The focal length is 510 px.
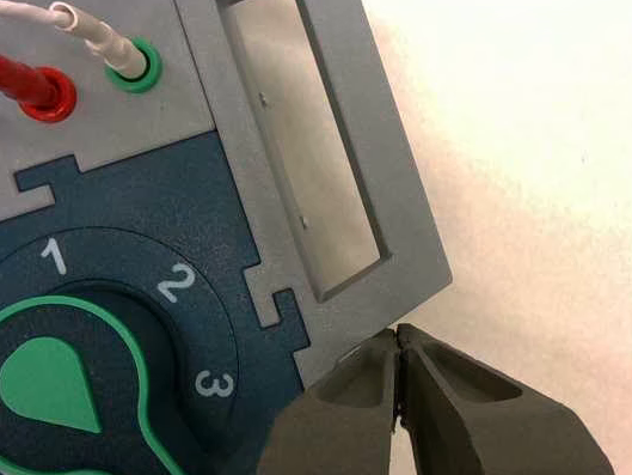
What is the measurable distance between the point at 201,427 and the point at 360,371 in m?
0.064

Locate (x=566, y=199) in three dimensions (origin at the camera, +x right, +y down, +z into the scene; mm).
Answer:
(115, -18, 221)

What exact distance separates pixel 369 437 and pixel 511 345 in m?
0.168

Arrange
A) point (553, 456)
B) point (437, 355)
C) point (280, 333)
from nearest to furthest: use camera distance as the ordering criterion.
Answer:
point (553, 456), point (437, 355), point (280, 333)

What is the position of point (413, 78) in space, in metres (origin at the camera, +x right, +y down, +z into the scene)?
(0.045, -0.071, 0.227)

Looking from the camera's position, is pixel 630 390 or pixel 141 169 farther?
pixel 630 390

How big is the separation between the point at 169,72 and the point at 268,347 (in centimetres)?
8.1

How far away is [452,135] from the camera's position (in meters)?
0.225

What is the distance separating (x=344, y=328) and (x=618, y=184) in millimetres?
160

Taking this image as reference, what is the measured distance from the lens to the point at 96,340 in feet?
0.434

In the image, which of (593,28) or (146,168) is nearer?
(146,168)

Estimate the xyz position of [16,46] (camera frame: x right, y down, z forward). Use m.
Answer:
(-0.082, -0.053, 0.151)

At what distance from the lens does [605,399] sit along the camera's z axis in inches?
8.58

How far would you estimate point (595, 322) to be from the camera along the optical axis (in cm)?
21.9

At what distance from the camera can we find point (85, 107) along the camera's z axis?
148 mm

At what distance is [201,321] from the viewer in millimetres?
144

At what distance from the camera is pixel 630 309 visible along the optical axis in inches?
8.59

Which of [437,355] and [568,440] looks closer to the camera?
[568,440]

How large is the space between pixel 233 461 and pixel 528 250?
154 millimetres

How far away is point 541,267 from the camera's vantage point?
22.1 cm

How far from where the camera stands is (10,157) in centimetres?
14.9

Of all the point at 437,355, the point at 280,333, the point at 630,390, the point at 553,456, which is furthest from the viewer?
the point at 630,390

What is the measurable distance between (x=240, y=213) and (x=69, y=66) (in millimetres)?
62
